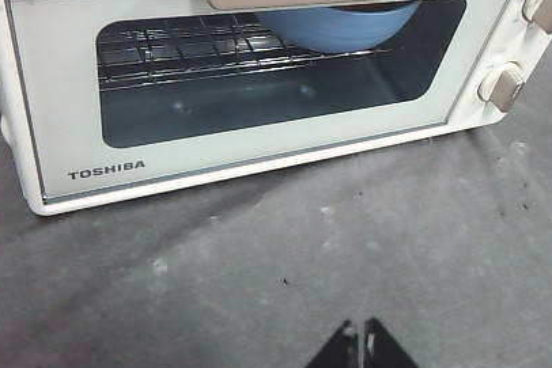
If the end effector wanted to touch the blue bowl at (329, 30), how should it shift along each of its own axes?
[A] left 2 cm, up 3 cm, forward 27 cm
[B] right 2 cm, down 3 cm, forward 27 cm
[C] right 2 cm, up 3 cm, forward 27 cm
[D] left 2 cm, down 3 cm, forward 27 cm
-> [A]
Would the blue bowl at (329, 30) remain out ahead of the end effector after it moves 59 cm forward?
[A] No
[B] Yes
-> [A]
